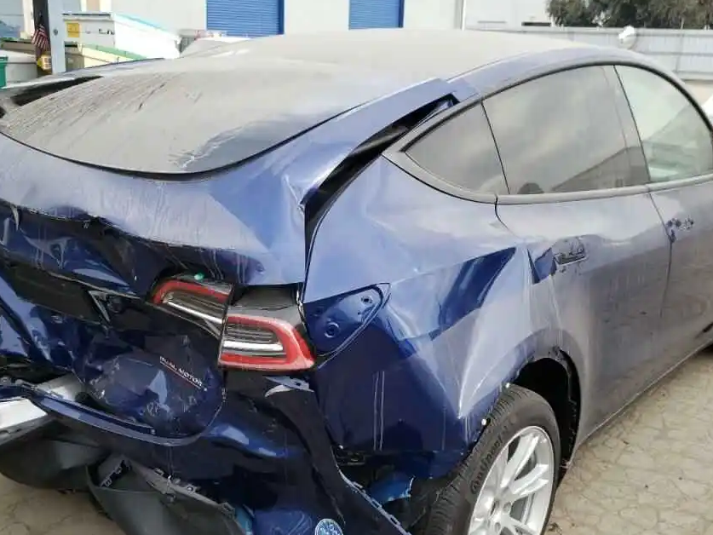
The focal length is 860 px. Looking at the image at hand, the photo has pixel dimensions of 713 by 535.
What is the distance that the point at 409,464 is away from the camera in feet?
7.07

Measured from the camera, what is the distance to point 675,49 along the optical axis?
2874cm

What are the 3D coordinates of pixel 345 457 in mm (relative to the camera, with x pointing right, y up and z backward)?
(-27, -470, -2104)

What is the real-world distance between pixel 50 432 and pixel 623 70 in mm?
2537

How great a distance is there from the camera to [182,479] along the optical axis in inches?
85.3

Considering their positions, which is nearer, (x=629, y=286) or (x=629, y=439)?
(x=629, y=286)

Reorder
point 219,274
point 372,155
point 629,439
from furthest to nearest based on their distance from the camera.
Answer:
point 629,439
point 372,155
point 219,274

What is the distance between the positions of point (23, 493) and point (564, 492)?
6.98ft

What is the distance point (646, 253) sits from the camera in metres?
3.19

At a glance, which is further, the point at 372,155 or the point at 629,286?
the point at 629,286

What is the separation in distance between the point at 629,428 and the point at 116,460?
8.35ft

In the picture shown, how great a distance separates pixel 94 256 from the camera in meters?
2.13

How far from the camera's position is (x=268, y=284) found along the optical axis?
6.33 feet

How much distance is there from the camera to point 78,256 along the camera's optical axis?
2.15 m

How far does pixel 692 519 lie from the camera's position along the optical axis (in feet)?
10.7

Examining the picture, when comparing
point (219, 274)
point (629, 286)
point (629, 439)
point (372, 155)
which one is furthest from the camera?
point (629, 439)

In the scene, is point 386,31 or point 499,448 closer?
point 499,448

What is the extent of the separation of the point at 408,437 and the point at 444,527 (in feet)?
1.12

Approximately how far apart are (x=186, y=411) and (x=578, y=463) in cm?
208

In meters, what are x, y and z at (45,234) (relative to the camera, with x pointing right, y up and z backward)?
(-0.79, 0.08, -2.20)

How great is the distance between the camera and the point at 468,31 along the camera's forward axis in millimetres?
3528

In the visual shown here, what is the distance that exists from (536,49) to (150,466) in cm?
194

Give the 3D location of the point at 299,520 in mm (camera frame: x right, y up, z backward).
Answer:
(-142, -629, -2097)
